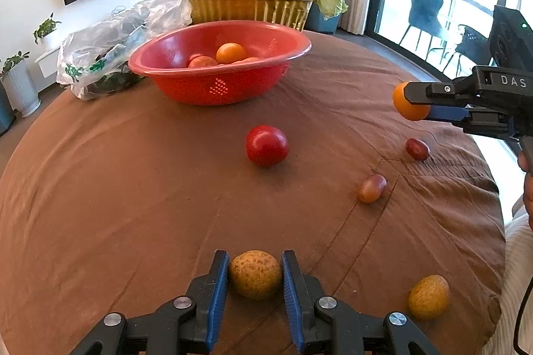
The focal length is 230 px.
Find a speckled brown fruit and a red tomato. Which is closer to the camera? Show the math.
Speckled brown fruit: at (255, 274), depth ≈ 10.7 cm
Red tomato: at (266, 145), depth ≈ 15.5 cm
Comparison: 10.7 < 15.5
Closer to the camera: speckled brown fruit
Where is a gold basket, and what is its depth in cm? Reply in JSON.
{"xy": [250, 8], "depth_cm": 25.4}
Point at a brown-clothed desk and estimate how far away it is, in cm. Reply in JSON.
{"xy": [109, 202], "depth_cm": 15.5}
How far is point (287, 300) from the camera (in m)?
0.095
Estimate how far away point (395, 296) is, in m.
0.114
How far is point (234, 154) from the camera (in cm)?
18.0
